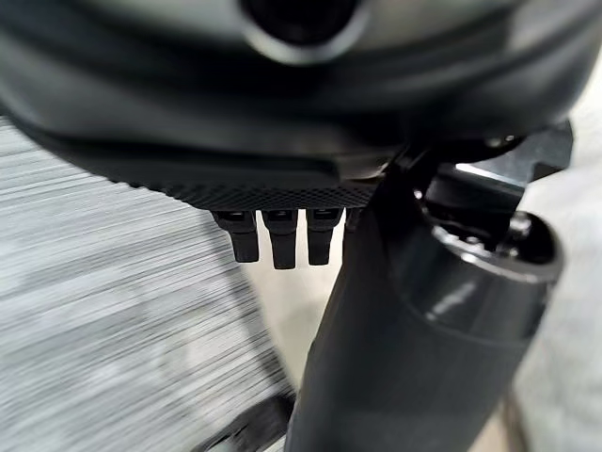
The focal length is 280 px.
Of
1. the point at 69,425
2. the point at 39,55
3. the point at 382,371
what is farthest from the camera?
the point at 69,425

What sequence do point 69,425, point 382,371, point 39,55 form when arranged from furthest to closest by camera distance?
point 69,425
point 382,371
point 39,55

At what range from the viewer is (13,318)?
496 mm

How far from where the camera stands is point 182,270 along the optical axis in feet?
1.980

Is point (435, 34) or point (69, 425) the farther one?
point (69, 425)

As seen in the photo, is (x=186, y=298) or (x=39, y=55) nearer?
(x=39, y=55)

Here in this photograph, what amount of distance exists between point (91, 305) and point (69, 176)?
271 millimetres

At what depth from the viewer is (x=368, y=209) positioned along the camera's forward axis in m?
0.069

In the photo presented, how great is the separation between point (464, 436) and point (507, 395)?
0.581 feet

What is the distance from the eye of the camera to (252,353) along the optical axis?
1.969 ft

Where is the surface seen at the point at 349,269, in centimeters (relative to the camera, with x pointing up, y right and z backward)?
(-0.8, 0.9, -7.3)

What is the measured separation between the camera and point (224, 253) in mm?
640

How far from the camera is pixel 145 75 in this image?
1.69 inches

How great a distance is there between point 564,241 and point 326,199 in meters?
0.176

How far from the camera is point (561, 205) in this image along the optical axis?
0.578 ft

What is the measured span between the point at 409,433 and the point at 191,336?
23.48 inches

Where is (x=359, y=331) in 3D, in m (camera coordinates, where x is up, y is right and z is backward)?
(-0.022, 0.011, -0.067)

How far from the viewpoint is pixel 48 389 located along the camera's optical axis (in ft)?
1.597

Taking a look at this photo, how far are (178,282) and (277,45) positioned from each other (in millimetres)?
631

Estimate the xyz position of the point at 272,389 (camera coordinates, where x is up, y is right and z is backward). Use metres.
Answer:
(-0.316, -0.088, -0.592)

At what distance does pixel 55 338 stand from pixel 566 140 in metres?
0.713

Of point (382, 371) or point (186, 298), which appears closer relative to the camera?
point (382, 371)

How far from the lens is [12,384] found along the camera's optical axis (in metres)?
0.472
